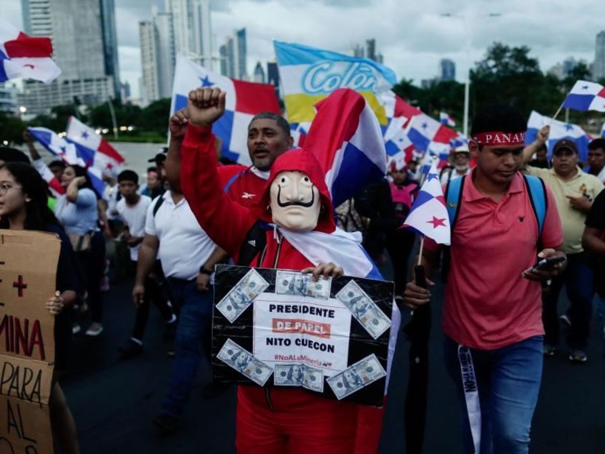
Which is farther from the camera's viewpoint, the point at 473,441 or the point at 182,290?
the point at 182,290

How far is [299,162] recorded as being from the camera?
2.28m

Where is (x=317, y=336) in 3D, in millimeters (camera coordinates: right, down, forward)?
(57, 418, 2152)

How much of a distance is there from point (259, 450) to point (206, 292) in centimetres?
181

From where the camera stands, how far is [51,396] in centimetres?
306

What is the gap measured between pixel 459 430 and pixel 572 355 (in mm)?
1759

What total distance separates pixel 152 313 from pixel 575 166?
193 inches

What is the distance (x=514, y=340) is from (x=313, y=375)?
1.04m

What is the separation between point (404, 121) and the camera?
10.2 meters

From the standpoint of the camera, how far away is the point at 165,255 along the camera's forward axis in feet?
13.7

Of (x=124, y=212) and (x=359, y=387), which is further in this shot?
(x=124, y=212)

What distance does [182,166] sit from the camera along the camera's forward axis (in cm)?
214

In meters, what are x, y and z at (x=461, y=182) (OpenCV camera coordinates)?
(0.79, -0.22, 2.78)

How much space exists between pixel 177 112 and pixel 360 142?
3.83ft

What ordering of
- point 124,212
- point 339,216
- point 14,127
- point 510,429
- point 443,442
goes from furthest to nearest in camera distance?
point 14,127 → point 124,212 → point 339,216 → point 443,442 → point 510,429

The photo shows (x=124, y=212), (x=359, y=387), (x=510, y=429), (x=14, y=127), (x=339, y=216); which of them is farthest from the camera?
(x=14, y=127)

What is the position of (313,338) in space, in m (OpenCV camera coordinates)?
(0.04, 0.43, 2.16)

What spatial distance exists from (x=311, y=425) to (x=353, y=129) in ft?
4.85

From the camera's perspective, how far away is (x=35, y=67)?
5737mm

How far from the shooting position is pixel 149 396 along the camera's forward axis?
449cm

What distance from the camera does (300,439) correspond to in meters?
2.28

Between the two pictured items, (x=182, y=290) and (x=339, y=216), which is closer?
(x=182, y=290)

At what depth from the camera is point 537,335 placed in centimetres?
267
